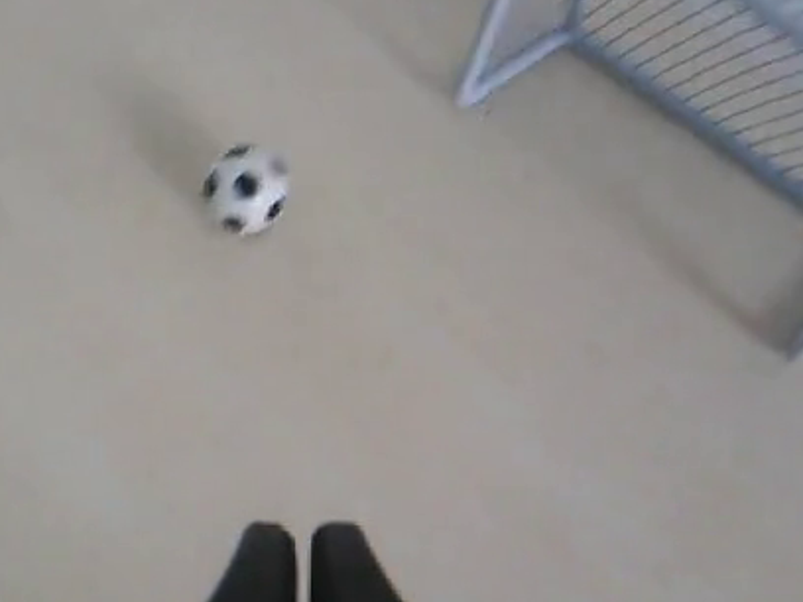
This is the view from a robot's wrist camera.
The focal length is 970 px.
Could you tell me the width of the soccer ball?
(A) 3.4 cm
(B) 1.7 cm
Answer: A
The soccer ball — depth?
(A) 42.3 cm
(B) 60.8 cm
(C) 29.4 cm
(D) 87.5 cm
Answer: A
